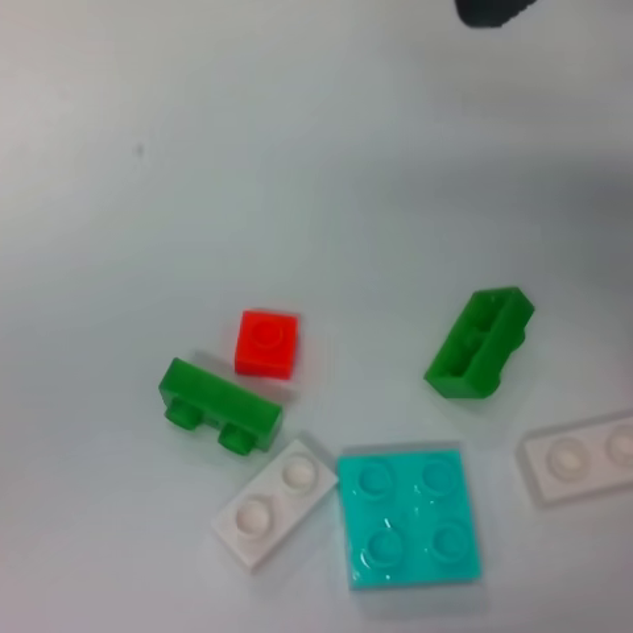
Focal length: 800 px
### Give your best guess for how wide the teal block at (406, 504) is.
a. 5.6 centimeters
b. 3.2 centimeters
b. 3.2 centimeters

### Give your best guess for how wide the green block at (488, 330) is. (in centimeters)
1.6 centimeters.

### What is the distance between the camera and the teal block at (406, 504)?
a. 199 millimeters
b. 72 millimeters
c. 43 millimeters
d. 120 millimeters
a. 199 millimeters

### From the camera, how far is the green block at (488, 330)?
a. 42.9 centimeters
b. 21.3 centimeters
b. 21.3 centimeters

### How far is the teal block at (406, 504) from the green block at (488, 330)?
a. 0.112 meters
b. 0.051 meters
b. 0.051 meters

